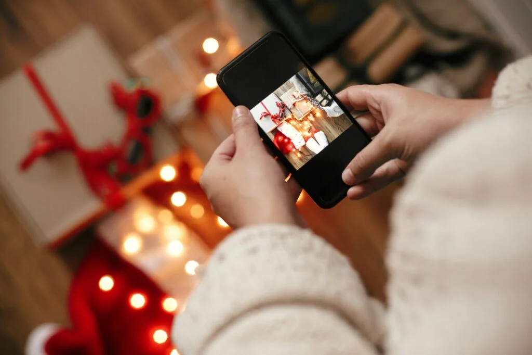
(1) Would the black smartphone at pixel column 295, row 114 go between two walls 3in apart? True or false?
Solution: True.
(2) how long is the black smartphone at pixel column 295, row 114 actually, not in the image
Reply in plain English.
Solution: Roughly 5.4in.
